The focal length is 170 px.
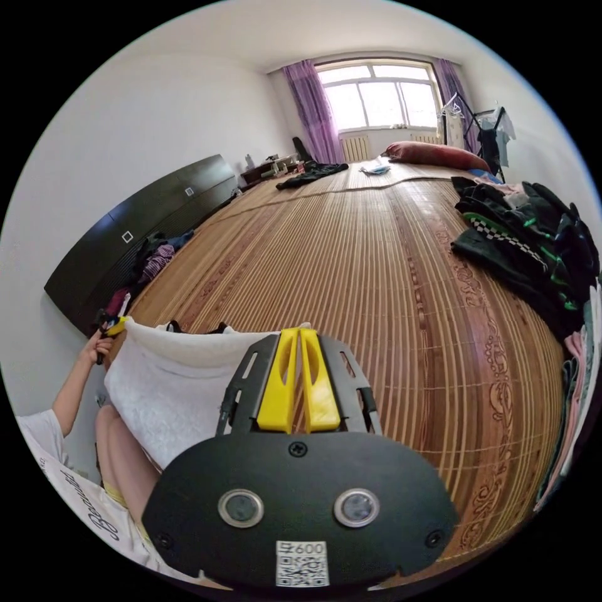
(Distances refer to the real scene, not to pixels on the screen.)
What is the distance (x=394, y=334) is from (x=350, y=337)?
0.073 metres

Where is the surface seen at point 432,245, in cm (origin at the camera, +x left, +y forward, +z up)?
(-30.6, 32.5, 14.6)

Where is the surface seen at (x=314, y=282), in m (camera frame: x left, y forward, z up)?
(-0.033, 0.400, 0.060)

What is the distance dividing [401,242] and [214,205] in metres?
2.128

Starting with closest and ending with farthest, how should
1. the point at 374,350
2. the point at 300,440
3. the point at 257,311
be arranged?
the point at 300,440 < the point at 374,350 < the point at 257,311

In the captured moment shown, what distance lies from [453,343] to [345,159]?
4.919 meters

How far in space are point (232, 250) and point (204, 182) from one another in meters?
1.750

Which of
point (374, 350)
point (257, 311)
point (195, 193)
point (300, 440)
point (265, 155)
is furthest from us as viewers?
point (265, 155)

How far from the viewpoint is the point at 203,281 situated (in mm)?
588

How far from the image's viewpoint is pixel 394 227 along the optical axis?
0.439 m

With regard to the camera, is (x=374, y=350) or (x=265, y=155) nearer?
(x=374, y=350)

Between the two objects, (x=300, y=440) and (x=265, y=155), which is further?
(x=265, y=155)

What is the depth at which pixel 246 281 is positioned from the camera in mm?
490

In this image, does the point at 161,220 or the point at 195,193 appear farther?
the point at 195,193

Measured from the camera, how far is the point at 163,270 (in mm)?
884

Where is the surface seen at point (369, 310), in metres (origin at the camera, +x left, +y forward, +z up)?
(-0.125, 0.305, -0.003)

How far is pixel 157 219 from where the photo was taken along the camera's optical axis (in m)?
1.192

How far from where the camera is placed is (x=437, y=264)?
0.290m

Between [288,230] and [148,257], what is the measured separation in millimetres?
1051

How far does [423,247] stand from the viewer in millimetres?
337

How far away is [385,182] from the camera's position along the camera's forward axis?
0.693 meters

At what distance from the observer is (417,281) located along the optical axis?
299 mm

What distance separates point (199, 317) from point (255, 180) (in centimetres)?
257.7
